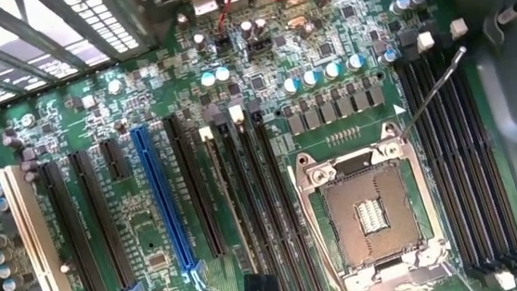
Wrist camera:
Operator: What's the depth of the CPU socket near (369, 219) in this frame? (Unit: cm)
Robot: About 22.6 cm from the camera.
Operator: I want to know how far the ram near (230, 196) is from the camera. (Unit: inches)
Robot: Close to 8.9 in.
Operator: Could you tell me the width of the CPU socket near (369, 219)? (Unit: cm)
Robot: 7.9 cm or so.
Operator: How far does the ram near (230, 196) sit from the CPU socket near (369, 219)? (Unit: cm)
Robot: Looks like 8.8 cm.
